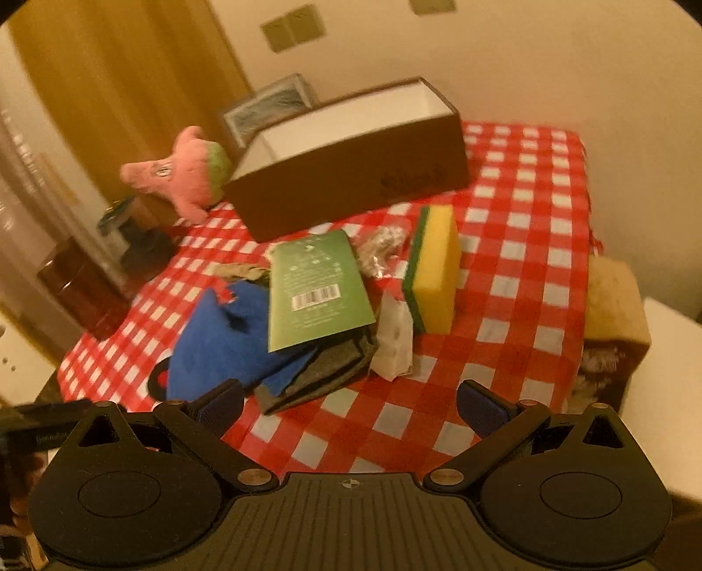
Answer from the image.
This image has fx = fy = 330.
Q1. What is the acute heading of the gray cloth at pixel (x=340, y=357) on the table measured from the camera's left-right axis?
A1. 21 deg

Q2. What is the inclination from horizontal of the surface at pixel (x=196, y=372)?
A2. 35 deg

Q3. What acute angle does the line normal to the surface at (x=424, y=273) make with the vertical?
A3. 1 deg

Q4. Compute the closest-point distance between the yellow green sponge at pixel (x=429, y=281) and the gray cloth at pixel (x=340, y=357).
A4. 0.038 m

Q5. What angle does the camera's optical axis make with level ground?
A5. 44 deg

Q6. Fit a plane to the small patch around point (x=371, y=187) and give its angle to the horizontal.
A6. 89 deg

